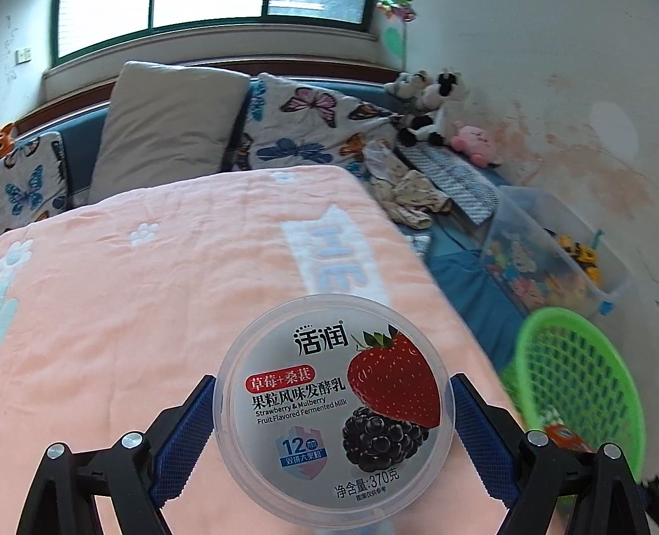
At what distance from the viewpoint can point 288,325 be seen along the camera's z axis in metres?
0.11

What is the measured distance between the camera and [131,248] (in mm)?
311

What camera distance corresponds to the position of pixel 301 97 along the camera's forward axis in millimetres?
966

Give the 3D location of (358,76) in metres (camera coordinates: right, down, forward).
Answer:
(0.147, -0.994, 1.338)

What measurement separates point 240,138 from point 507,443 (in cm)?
114.4

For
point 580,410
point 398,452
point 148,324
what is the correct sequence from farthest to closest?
point 580,410 > point 148,324 > point 398,452

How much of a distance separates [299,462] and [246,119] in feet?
3.65

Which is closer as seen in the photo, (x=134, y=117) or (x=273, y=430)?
(x=273, y=430)

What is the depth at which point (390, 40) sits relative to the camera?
123.4 cm

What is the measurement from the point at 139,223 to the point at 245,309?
0.719 ft

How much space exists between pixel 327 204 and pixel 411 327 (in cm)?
32.7

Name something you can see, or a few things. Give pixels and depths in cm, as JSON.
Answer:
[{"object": "peach blanket", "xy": [102, 315], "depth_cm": 23.8}]

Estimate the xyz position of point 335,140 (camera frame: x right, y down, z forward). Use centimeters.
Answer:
(2.0, -46.5, 103.7)

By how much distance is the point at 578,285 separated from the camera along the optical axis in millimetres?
543

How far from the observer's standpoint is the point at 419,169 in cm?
113.0

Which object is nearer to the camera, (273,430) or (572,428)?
(273,430)

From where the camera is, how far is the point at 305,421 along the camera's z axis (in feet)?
0.29

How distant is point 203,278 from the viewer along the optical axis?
11.41 inches
